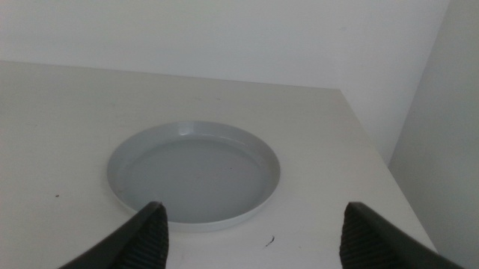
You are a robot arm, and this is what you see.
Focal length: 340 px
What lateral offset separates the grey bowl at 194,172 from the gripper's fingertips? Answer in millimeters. 61 mm left
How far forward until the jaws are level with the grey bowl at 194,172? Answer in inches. ~10.0 in
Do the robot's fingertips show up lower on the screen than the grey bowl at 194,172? yes
